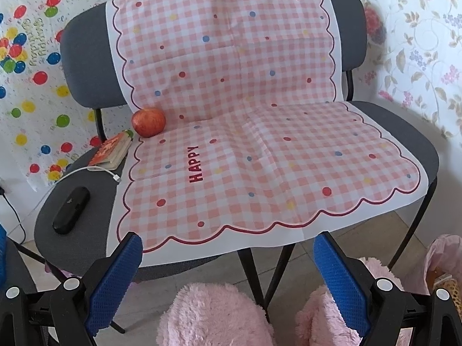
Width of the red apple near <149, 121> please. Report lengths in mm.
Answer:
approximately 81 millimetres
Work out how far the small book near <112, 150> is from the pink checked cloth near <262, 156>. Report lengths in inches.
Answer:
approximately 12.1 inches
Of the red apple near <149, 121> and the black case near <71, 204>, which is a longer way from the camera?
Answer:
the red apple
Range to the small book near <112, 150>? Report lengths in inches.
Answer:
approximately 17.8 inches
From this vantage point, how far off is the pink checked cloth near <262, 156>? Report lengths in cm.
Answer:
approximately 41.0 centimetres
